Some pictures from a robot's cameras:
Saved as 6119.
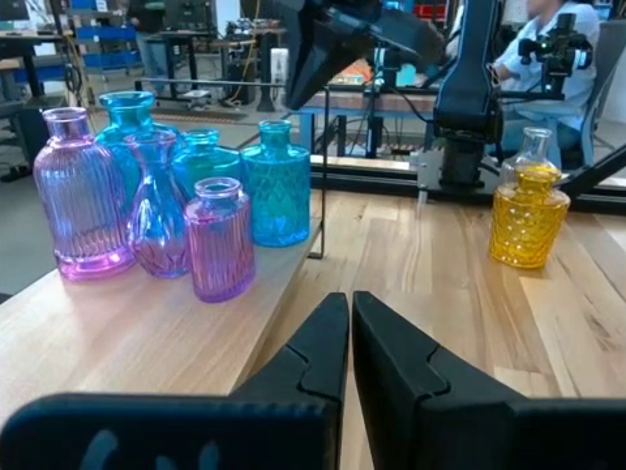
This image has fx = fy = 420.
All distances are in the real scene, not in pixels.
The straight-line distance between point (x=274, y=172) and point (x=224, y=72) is 18.3 feet.
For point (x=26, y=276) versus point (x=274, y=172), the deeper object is point (x=26, y=276).
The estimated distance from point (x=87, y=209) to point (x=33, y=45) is 13.9 feet.
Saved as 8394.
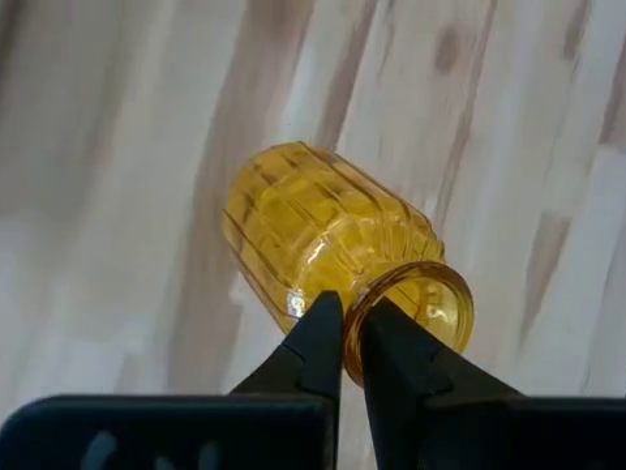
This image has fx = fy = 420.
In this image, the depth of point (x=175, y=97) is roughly 0.9 feet.
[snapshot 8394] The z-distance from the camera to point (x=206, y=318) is 0.9 feet.
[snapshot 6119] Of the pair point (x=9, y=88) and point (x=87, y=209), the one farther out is point (x=9, y=88).
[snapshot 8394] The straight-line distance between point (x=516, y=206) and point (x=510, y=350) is 0.4 feet.
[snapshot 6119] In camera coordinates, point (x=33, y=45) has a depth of 11.7 feet.
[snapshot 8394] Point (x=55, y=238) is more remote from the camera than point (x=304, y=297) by 0.5 feet.
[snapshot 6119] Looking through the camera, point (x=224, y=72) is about 17.8 feet away.
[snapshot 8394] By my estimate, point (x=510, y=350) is 1.1 feet from the camera.
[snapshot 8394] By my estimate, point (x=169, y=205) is 0.9 feet from the camera.
